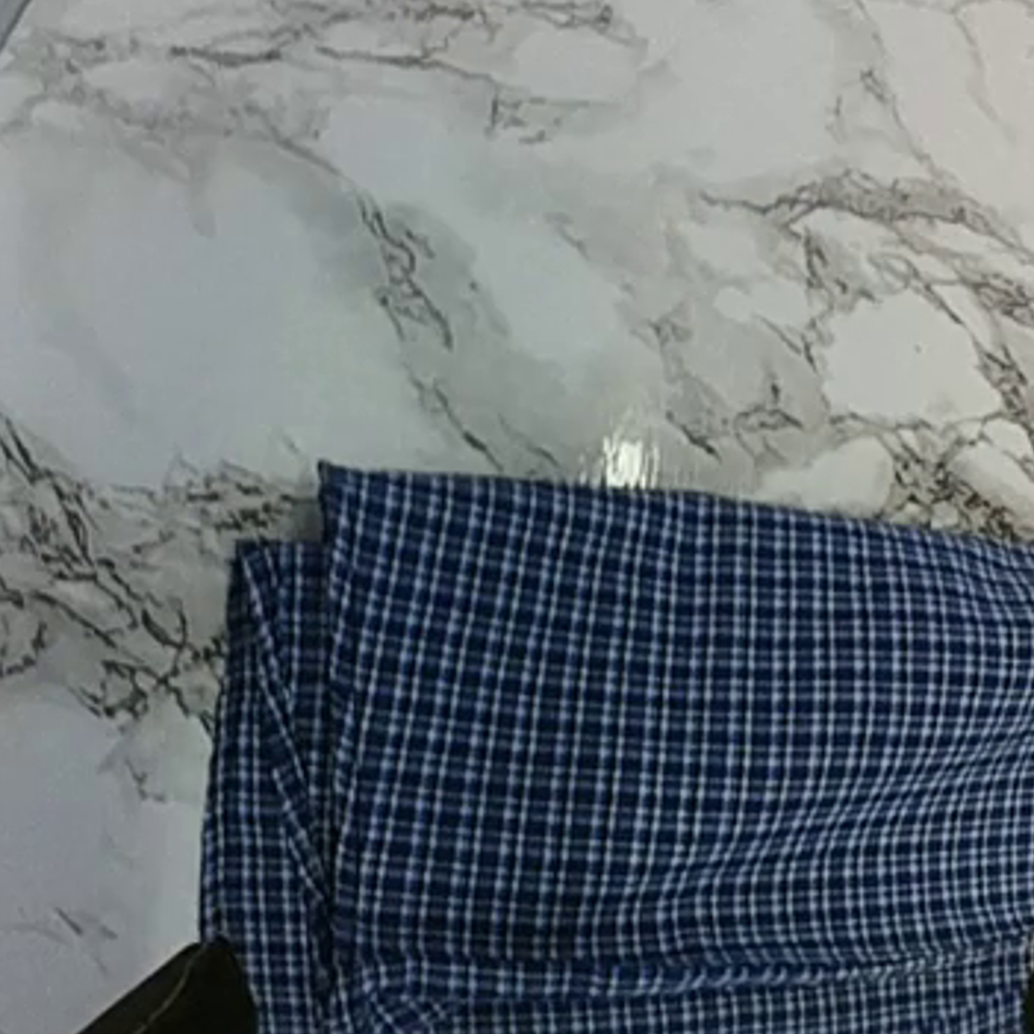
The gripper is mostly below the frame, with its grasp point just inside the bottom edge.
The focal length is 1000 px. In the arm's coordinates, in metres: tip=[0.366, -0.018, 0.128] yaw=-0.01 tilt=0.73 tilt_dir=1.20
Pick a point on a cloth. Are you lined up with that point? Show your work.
Cloth: at (655, 826)
Where the gripper would land if lowered vertically: (490, 877)
Error right in the picture ≈ 0.035 m
Error up in the picture ≈ 0.010 m
Picture right, in the arm's axes = (cos(yaw), sin(yaw)) = (cos(-0.01), sin(-0.01)) = (1.000, -0.010)
Picture up, in the arm's axes = (-sin(yaw), cos(yaw)) = (0.010, 1.000)
Move = error right × picture right + error up × picture up = 0.035 × (1.000, -0.010) + 0.010 × (0.010, 1.000) = (0.035, 0.010) m
Goal = tip + move = (0.366, -0.018) + (0.035, 0.010) = (0.401, -0.008) m
Distance to move = √(0.035² + 0.010²) = 0.036 m
Lined up (within 0.02 m)? 0.036 ≥ 0.02, so no
